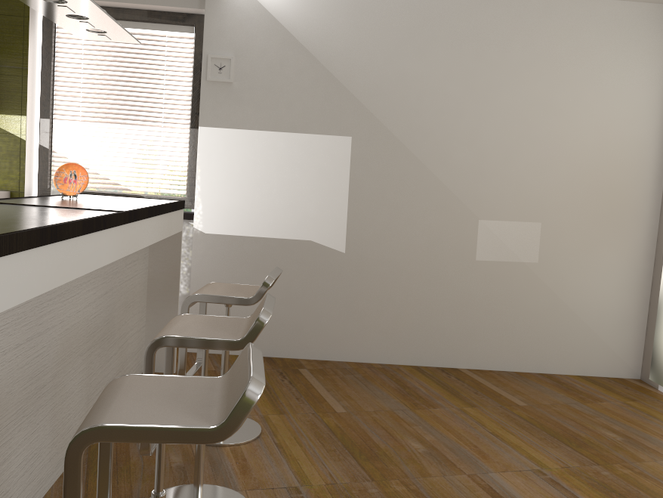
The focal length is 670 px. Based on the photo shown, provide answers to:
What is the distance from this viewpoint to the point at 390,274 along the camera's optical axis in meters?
4.93

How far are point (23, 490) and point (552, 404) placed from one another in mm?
3171

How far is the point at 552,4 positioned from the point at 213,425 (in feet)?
14.1

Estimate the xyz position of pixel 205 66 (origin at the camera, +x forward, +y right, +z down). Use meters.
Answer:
(4.71, -0.89, -1.29)

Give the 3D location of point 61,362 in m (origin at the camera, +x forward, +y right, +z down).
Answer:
(2.75, -1.11, 0.47)

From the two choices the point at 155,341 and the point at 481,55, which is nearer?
the point at 155,341

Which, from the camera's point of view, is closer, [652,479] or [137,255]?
[652,479]

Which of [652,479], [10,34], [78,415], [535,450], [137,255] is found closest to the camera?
[78,415]

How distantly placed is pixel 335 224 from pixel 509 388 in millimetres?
1662

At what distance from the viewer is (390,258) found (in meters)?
4.92

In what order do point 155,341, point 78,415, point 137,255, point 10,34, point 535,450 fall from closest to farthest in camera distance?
point 155,341
point 78,415
point 535,450
point 137,255
point 10,34

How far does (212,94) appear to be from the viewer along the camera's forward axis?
473cm

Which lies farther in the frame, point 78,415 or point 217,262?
point 217,262

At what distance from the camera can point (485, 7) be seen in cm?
477

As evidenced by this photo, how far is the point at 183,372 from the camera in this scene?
10.6ft

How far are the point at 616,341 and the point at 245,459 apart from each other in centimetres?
322

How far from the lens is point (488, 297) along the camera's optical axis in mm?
4990

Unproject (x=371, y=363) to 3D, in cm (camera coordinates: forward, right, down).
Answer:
(499, 29, 85)

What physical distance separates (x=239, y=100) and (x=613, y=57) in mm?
2706

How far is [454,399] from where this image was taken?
14.0 ft

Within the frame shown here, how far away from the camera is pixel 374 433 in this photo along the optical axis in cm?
359

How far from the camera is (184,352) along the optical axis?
3233 millimetres

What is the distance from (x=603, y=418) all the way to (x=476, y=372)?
40.6 inches
